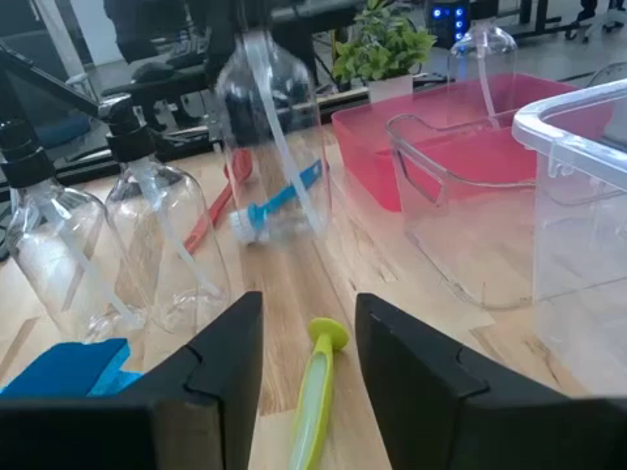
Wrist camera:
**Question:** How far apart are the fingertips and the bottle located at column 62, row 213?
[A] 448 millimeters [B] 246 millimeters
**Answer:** [B]

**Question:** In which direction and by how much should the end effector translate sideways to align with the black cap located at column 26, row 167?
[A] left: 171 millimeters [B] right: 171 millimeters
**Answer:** [A]

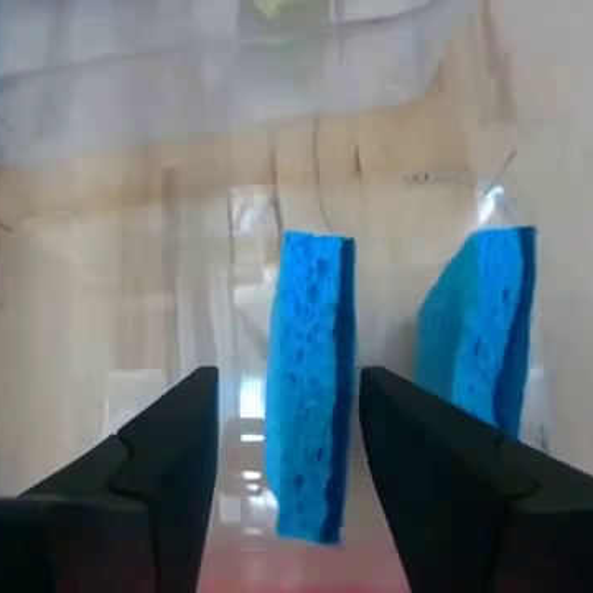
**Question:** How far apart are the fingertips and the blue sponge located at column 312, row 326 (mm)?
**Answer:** 15 millimeters.

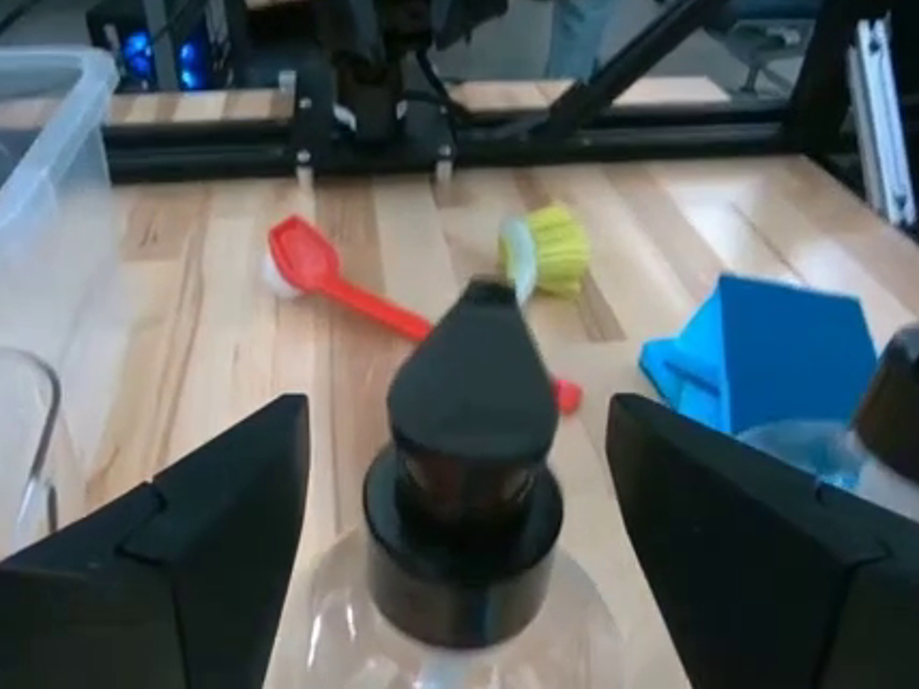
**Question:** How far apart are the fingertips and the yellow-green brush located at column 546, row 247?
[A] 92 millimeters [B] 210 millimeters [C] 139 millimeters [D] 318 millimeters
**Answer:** [D]

